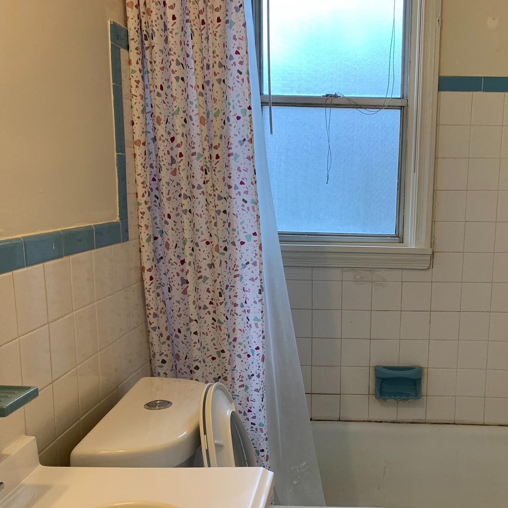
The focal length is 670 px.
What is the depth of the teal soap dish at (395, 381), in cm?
254.2
